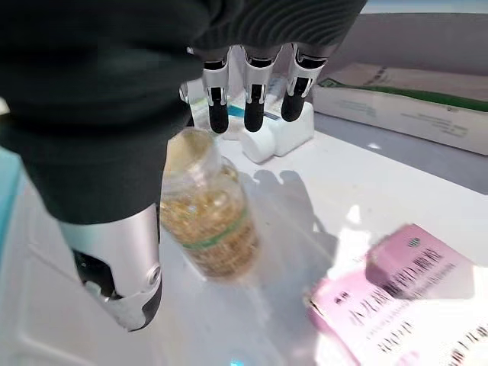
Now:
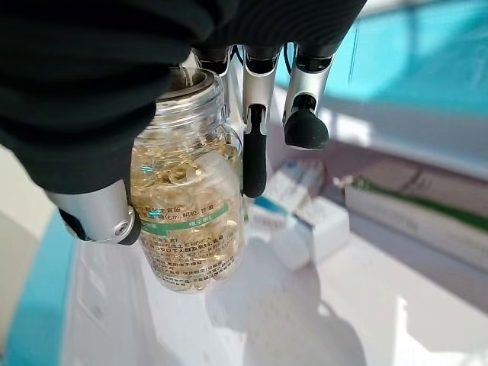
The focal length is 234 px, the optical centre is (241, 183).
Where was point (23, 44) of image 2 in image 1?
on the gripper
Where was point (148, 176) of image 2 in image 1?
moved
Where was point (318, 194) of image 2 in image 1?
hidden
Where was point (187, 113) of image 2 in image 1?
moved
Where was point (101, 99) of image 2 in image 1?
on the gripper
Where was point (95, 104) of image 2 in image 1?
on the gripper
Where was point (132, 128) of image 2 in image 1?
on the gripper
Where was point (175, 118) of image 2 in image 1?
moved
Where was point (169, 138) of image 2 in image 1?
moved
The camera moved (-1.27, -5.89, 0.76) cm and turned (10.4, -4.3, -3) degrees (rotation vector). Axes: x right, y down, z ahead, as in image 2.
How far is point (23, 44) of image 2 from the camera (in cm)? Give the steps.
Match in image 1: it moves with the camera, so can't triangulate
Estimated depth ~ 3.1 cm
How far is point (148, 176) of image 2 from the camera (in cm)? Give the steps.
Match in image 1: it moved, so can't triangulate
Estimated depth ~ 7.9 cm
